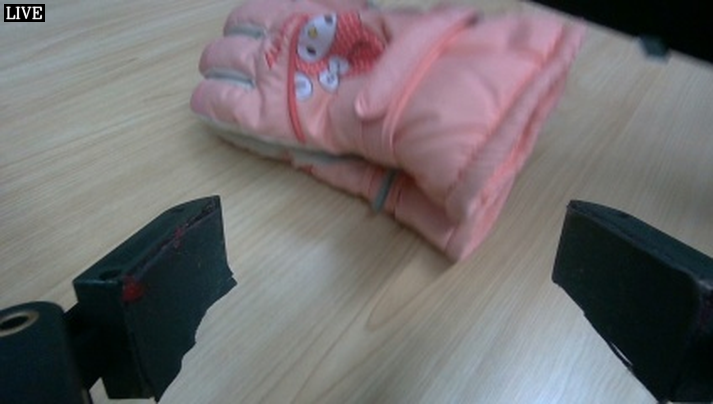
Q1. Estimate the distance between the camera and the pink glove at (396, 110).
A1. 16.7 centimeters

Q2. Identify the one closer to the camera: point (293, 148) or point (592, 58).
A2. Point (293, 148)

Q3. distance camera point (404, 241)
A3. 20.2 centimeters

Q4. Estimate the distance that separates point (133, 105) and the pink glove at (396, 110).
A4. 20.1 centimeters

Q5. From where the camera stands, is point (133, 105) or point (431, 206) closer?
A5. Point (431, 206)

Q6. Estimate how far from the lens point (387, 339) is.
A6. 16.7 centimeters

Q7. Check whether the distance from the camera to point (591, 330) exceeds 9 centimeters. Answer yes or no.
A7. Yes

